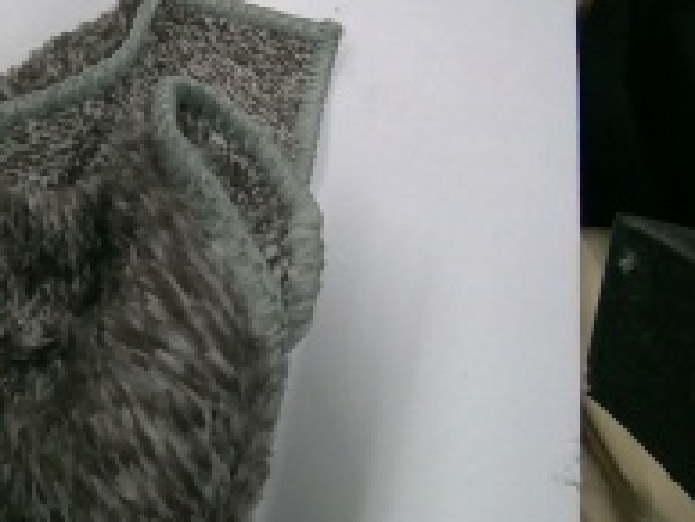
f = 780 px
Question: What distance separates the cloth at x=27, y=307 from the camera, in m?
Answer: ~0.127 metres

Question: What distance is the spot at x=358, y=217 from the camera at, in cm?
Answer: ~18.6 centimetres

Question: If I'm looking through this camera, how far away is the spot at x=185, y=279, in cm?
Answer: ~9.9 centimetres

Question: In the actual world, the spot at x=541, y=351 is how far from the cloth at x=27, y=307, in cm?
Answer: ~11.4 centimetres

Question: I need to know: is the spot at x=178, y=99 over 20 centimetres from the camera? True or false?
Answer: false

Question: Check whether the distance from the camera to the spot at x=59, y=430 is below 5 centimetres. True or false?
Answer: false

